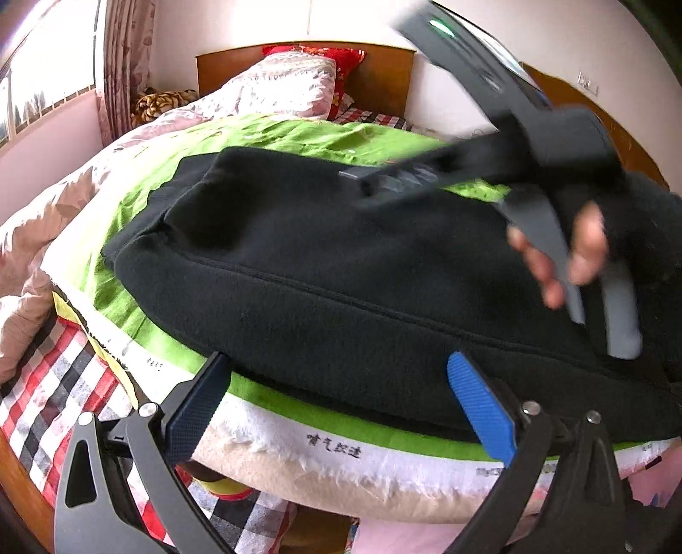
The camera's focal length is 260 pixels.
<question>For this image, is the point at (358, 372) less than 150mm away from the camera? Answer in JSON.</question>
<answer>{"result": true}</answer>
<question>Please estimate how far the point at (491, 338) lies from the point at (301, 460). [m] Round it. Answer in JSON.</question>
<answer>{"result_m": 0.12}</answer>
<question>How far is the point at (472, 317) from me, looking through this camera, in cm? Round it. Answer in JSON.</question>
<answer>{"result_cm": 14}</answer>
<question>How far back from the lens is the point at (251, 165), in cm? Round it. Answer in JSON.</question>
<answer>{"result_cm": 20}</answer>
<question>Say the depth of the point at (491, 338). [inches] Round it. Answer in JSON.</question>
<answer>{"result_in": 5}</answer>
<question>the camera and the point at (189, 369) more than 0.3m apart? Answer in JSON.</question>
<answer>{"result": false}</answer>
